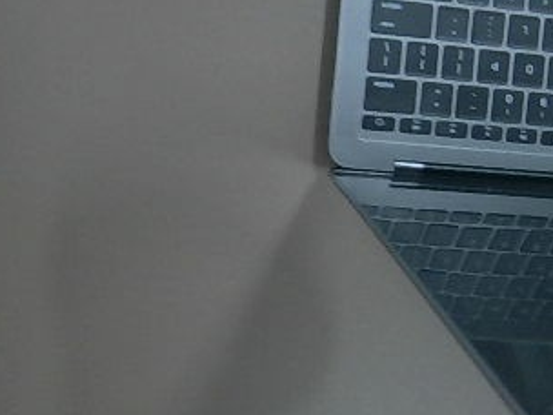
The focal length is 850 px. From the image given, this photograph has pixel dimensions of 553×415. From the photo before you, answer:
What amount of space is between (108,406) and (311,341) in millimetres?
102

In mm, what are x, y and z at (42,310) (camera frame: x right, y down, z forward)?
(-106, 47, 380)

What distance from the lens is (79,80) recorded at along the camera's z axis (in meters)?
0.377

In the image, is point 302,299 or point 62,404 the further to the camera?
point 302,299

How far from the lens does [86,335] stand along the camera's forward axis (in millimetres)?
386

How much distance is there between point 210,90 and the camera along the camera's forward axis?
39.3cm

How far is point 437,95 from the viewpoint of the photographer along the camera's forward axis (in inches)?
16.29

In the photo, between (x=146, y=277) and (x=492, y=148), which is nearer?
(x=146, y=277)

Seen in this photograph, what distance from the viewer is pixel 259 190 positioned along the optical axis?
40.2cm

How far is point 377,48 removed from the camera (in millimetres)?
404

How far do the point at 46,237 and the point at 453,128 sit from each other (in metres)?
0.201

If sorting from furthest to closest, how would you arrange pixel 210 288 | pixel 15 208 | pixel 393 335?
pixel 393 335, pixel 210 288, pixel 15 208

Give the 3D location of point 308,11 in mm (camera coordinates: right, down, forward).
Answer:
(15, -93, 402)

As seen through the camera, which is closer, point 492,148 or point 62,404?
point 62,404

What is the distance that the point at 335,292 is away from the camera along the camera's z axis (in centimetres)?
41.5

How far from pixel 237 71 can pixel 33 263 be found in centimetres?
12.8

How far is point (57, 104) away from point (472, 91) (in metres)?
0.199

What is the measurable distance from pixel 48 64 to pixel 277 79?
0.106 meters

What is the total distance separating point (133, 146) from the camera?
0.385 m

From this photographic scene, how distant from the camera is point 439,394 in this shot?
0.433 m

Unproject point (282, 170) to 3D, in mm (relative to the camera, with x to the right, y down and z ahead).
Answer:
(3, -18, 404)

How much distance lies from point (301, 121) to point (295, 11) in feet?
0.169

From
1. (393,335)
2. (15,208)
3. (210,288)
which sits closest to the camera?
(15,208)
